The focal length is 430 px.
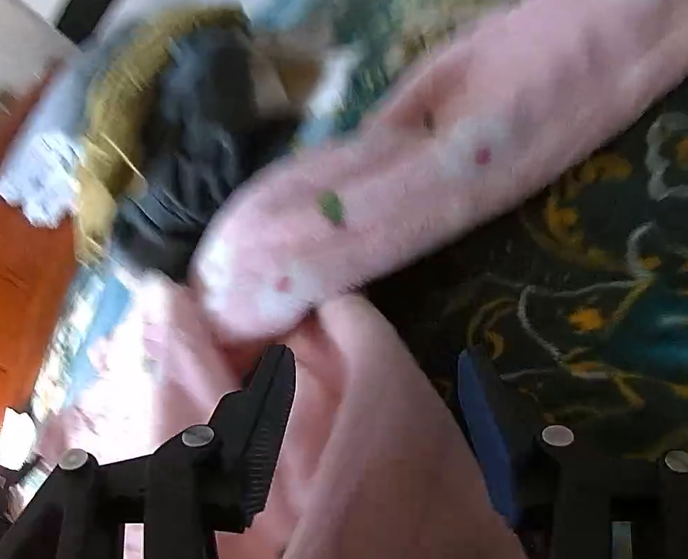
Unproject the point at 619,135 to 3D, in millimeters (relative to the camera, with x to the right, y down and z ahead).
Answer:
(122, -62, 155)

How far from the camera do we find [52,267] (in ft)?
3.877

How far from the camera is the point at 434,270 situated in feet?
0.658

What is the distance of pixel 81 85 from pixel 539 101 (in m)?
1.280

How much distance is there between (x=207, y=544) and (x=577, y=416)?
11.9cm

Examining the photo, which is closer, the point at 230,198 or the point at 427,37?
the point at 427,37

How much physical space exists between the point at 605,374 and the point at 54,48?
239.5cm

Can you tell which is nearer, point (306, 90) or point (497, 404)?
point (497, 404)

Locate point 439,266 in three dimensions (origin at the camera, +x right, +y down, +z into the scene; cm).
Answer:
(4.5, -0.6, 20.0)

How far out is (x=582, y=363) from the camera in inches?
5.13

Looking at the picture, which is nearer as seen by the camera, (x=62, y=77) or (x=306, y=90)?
(x=306, y=90)

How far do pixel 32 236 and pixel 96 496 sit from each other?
1.473 meters

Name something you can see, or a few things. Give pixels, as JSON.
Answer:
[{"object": "broad smooth pink panel", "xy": [376, 499]}]

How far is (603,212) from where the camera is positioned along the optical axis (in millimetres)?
147

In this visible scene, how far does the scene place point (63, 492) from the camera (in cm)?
6.3

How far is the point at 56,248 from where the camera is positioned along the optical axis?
47.70 inches

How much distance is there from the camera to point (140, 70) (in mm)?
362

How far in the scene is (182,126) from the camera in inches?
14.44
